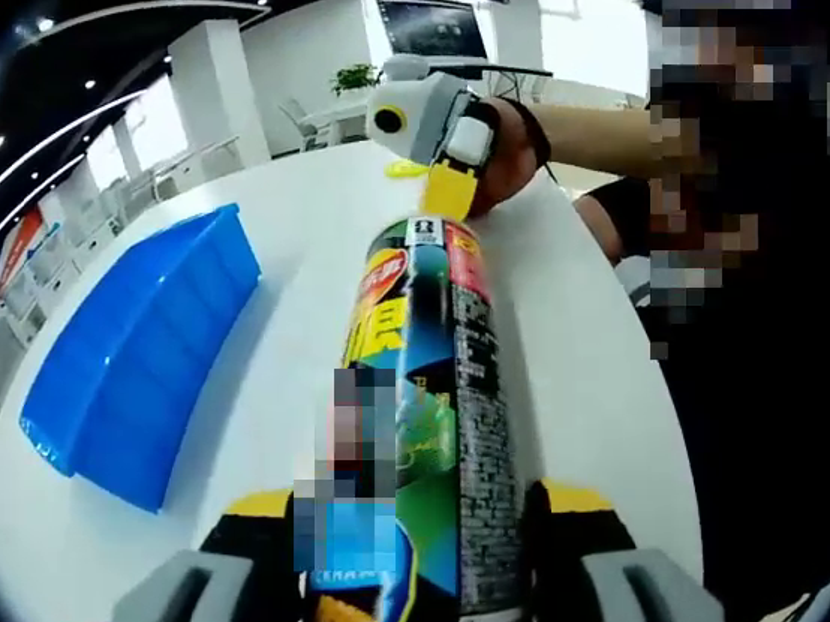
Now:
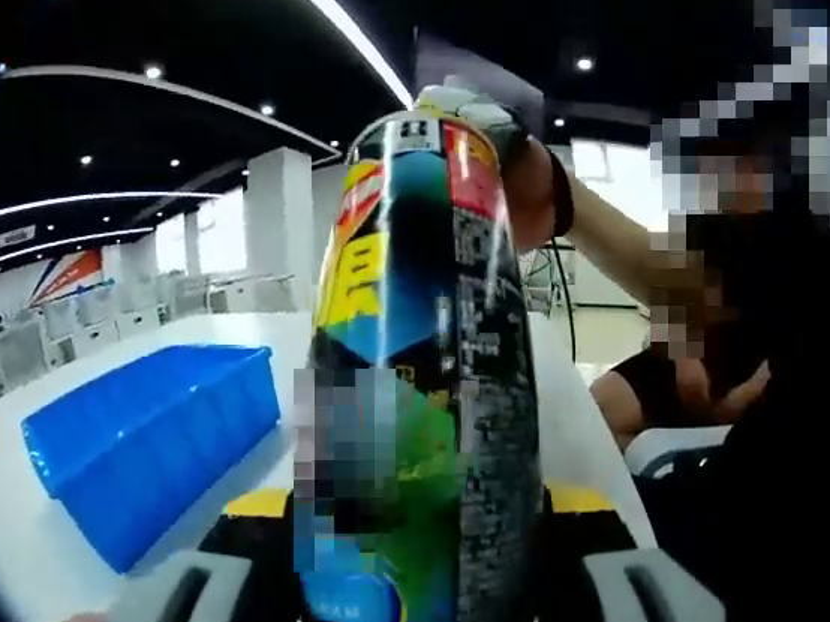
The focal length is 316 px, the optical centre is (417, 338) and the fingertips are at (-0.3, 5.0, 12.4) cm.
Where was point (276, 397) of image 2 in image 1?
[253, 255]
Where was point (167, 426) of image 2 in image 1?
[148, 330]
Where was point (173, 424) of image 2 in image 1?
[154, 325]
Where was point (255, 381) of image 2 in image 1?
[226, 243]
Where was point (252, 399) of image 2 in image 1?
[227, 266]
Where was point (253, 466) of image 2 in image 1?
[243, 337]
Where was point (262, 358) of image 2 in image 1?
[229, 217]
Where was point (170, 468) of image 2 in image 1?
[164, 374]
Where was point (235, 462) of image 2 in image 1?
[226, 335]
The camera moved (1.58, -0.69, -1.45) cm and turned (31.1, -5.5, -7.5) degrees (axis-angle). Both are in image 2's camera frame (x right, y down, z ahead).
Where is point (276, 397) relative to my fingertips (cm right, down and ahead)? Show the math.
Match in image 1: (253, 255)
Lens distortion: too large to triangulate
Depth by eye ≈ 27.2 cm
Right of the camera ≈ -13.2 cm
Down from the camera ≈ 5.6 cm
Offset = (right, down, depth) - fingertips = (-13.2, 5.6, 27.2) - (-0.3, 5.0, 12.4) = (-12.9, 0.6, 14.8) cm
Would the fingertips close on that exact spot? no
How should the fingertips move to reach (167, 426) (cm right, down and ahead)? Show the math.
Match in image 1: (148, 330)
Lens distortion: too large to triangulate
Depth by eye ≈ 14.3 cm
Right of the camera ≈ -15.4 cm
Down from the camera ≈ 5.4 cm
Offset = (right, down, depth) - fingertips = (-15.4, 5.4, 14.3) - (-0.3, 5.0, 12.4) = (-15.1, 0.4, 1.9) cm
Would the fingertips close on that exact spot? no
